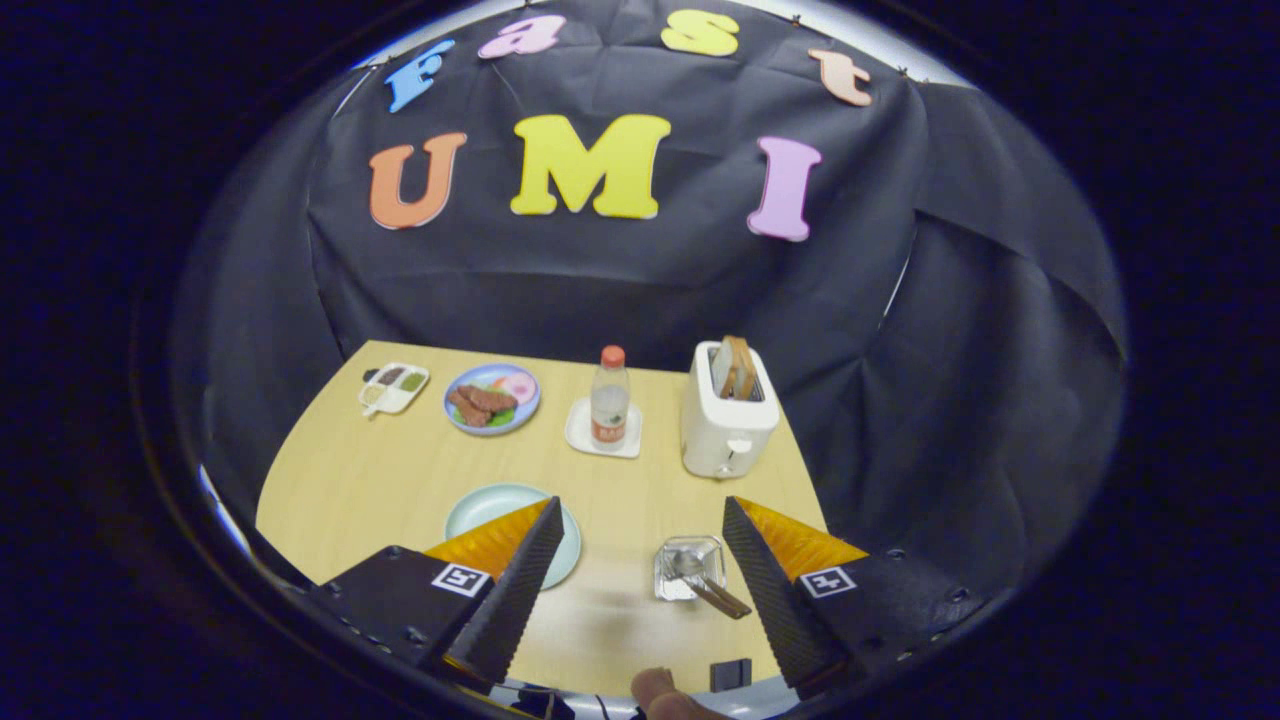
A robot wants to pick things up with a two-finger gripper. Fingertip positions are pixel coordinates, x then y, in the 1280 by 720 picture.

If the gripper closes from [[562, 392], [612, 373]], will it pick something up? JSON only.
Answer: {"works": false, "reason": "finger_hits_object"}

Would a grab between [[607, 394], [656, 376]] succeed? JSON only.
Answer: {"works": false, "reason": "misses"}

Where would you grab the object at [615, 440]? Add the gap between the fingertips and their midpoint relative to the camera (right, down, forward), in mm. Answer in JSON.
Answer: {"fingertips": [[591, 373], [632, 373]], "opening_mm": 56, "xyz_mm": [-50, 10, 436]}

